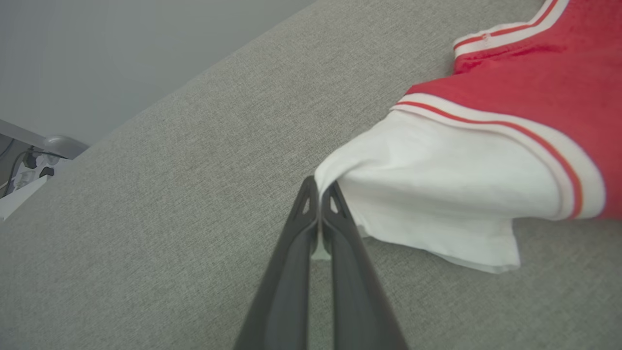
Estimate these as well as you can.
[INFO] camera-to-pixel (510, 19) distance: 18 cm
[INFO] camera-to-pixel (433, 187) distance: 10 cm
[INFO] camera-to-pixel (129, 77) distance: 40 cm
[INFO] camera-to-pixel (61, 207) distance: 20 cm
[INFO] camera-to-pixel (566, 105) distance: 11 cm
